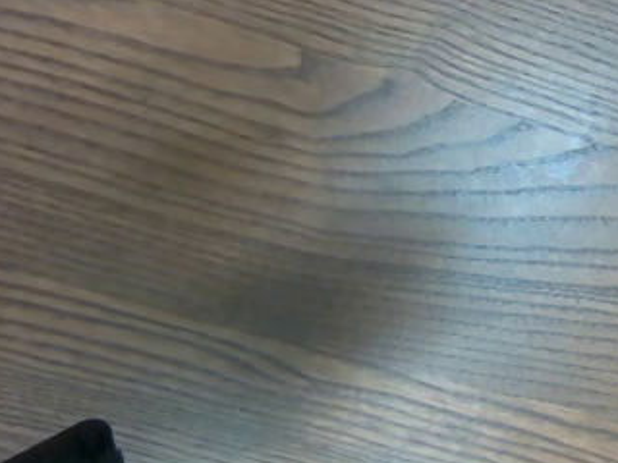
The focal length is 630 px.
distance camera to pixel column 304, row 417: 28.2 cm.
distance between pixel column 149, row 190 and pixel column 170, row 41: 6.1 cm.
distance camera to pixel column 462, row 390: 27.4 cm.
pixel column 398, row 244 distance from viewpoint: 27.0 cm.
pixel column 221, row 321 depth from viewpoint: 28.0 cm.
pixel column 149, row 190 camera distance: 27.7 cm.
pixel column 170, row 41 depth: 26.9 cm.
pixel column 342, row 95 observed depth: 26.5 cm.
